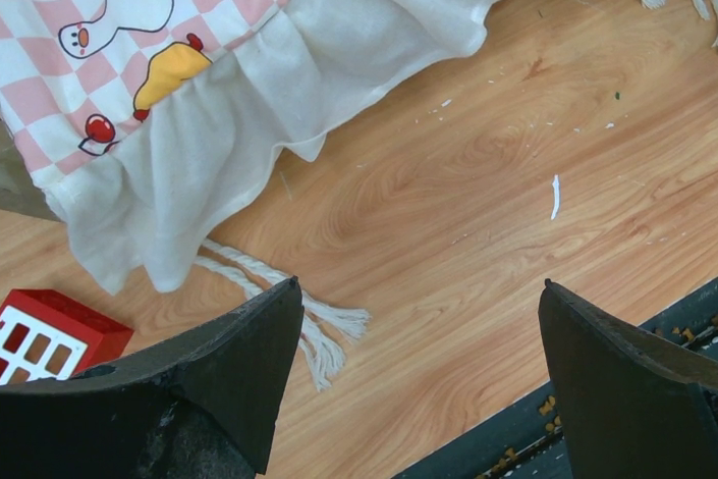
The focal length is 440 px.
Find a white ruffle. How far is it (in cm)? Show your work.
Location: (351, 40)
Edge pixels: (237, 49), (318, 153)
Span in pixels = √((318 - 237)² + (153 - 49)²) = 132 px
Physical span ≈ 6.6 cm
Distance = focal length × physical span / span in pixels = 440 × 6.6 / 132 = 22.0 cm
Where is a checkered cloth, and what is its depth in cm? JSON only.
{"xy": [64, 84], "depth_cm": 19.2}
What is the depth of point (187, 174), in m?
0.216
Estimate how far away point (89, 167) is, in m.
0.191
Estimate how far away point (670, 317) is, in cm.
33.6
